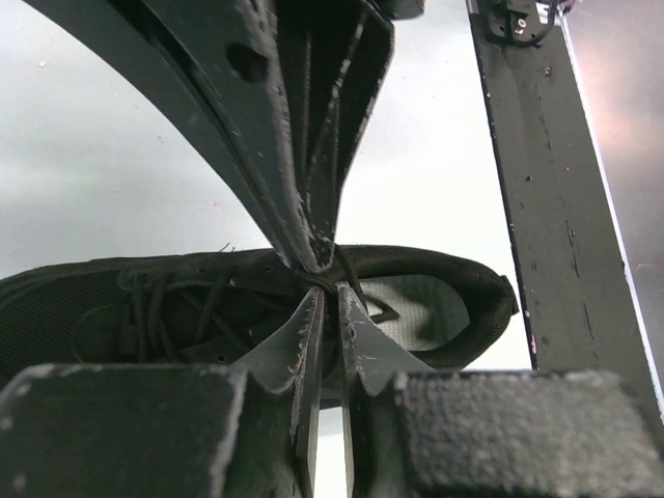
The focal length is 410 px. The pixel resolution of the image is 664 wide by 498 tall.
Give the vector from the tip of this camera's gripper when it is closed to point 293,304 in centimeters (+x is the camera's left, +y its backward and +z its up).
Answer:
(1.6, -2.5, -0.5)

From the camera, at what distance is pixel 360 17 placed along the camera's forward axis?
0.339 ft

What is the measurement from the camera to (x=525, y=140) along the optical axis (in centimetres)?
38.9

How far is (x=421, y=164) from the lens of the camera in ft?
1.140

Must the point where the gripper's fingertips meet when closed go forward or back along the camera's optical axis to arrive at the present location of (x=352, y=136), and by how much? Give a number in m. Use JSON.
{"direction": "back", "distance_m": 0.019}

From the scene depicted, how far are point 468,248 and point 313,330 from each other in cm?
26.3

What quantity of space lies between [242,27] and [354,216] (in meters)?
0.248

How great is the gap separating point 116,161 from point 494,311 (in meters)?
0.254

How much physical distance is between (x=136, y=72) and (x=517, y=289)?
330 millimetres

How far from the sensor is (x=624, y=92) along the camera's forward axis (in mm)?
454

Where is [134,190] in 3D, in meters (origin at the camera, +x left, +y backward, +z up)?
(0.135, -0.271, 0.042)

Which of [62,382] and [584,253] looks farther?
[584,253]

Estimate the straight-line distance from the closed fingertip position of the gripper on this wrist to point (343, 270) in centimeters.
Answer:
4.5

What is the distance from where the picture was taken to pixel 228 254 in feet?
0.643

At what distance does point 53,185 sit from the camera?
25.7 cm

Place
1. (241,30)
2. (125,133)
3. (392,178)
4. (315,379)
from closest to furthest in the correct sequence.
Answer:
(241,30) → (315,379) → (125,133) → (392,178)

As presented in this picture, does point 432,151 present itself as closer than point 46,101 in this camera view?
No

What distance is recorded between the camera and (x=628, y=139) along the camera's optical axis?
43.4 centimetres

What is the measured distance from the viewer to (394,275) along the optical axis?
9.73 inches

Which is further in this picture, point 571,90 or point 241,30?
point 571,90

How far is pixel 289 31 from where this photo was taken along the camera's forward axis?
95 mm

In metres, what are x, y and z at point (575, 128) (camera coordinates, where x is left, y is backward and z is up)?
(-0.246, -0.412, 0.127)

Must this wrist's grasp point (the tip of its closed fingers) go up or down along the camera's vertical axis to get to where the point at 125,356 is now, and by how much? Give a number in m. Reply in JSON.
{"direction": "down", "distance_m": 0.029}

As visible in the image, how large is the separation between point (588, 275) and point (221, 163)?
370 mm

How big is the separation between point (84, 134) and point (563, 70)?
45.9 cm

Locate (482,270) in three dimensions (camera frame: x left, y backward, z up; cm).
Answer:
(-7.3, -19.9, -0.9)

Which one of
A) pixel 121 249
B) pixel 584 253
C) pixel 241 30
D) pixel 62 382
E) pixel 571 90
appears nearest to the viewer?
pixel 62 382
